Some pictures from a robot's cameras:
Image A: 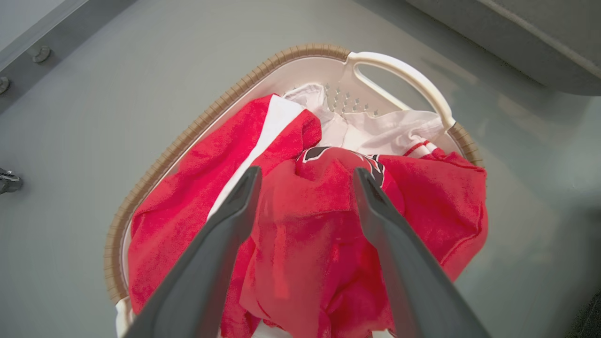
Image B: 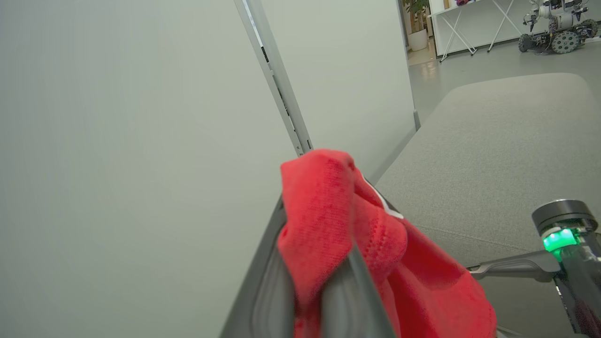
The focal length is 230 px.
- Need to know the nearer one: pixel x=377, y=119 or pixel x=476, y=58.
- Pixel x=377, y=119.
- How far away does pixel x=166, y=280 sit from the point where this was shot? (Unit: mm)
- Around 517mm.
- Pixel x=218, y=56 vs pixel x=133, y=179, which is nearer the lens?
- Pixel x=133, y=179.
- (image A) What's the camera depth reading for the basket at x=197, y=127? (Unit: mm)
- Around 218mm.
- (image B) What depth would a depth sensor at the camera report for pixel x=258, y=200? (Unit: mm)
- Around 690mm.
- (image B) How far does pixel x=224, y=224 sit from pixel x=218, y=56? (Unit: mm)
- Around 434mm.
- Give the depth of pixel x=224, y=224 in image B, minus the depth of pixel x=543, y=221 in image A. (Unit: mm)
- 292mm.
